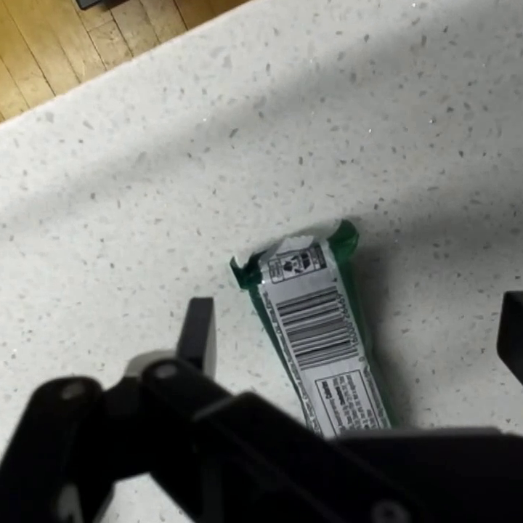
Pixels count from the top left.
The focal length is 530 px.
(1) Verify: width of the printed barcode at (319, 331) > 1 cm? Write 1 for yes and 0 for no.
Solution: 1
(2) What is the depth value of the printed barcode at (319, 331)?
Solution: 211 mm
